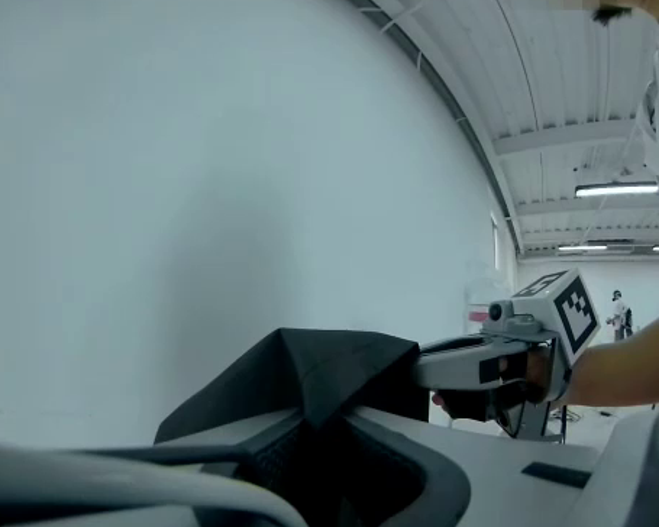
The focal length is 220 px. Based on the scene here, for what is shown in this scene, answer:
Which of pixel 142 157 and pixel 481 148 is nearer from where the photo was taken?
pixel 142 157

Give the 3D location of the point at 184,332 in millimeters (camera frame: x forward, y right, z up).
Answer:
(295, -232, -104)

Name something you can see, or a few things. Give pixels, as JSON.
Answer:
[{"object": "black fabric", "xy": [320, 374]}]

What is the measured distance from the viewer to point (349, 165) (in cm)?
60.7

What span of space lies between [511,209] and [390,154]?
3394 mm

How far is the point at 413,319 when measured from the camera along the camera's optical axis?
29.36 inches

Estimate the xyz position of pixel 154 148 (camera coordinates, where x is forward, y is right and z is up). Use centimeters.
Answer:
(29.2, -28.5, 20.5)

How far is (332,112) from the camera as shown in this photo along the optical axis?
0.592 metres

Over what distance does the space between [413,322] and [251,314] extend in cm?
59.2

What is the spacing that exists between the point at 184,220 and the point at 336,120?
0.510 m

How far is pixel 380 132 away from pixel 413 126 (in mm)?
360

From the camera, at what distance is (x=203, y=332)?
31.5 cm

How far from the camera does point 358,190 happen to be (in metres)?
0.618

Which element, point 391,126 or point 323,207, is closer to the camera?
point 323,207

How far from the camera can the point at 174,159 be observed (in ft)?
1.034

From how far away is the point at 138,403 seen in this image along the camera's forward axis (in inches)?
8.76

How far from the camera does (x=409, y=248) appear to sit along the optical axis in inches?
30.31
